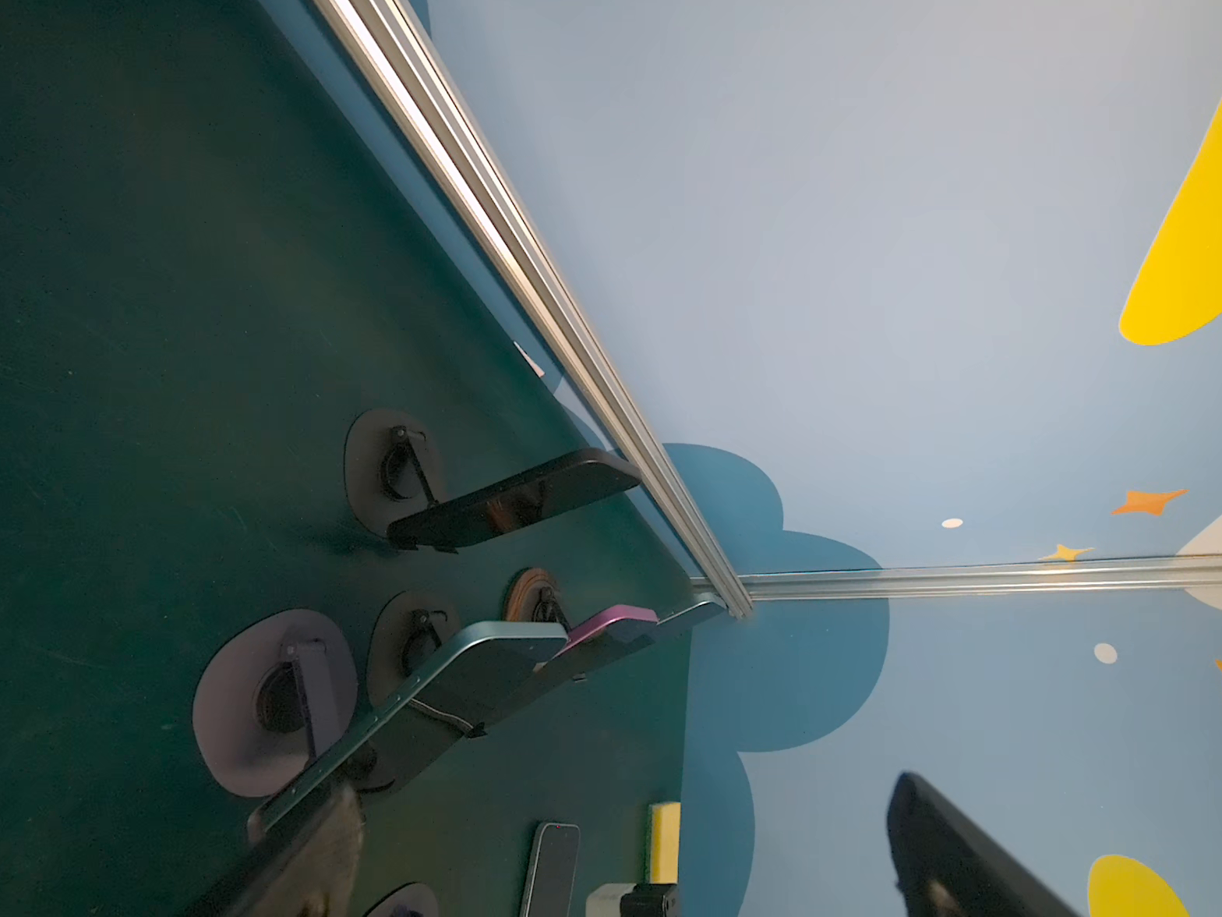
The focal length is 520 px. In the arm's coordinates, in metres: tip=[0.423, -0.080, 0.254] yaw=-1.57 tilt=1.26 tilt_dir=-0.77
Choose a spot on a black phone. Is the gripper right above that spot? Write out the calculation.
Black phone: pixel (580, 476)
Where the gripper would land: (14, 742)
Error right in the image: about 0.138 m
Error up in the image: about 0.112 m
Image right, in the arm's axes = (cos(yaw), sin(yaw)) = (cos(-1.57), sin(-1.57)) = (0.001, -1.000)
Image up, in the arm's axes = (-sin(yaw), cos(yaw)) = (1.000, 0.001)
Move = error right * image right + error up * image up = 0.138 * (0.001, -1.000) + 0.112 * (1.000, 0.001) = (0.112, -0.138) m
Target = tip + move = (0.423, -0.080) + (0.112, -0.138) = (0.535, -0.218) m
Length of the move = sqrt(0.112^2 + (-0.138)^2) = 0.178 m
Lined up (within 0.02 m)? 0.178 >= 0.02, so no
